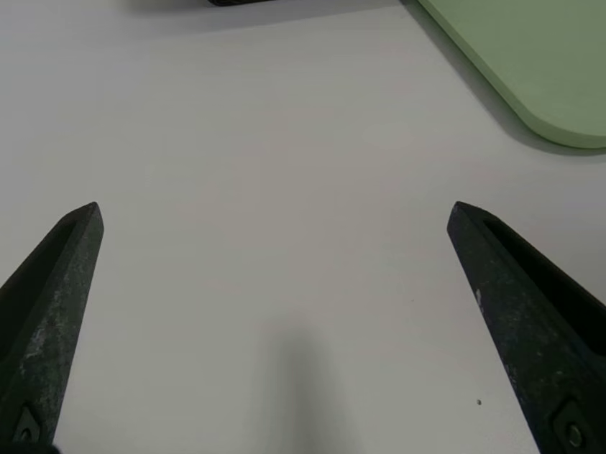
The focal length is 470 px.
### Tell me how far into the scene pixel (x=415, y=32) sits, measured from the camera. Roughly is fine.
It's 0.38 meters away.

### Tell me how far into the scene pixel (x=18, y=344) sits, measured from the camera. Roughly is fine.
It's 0.07 meters away.

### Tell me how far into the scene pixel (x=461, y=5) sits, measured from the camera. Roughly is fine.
It's 0.40 meters away.

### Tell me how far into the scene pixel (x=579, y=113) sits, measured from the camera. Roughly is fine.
It's 0.30 meters away.

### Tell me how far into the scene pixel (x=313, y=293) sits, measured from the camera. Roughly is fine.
It's 0.22 meters away.

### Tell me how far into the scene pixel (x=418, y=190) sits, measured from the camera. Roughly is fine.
It's 0.27 meters away.

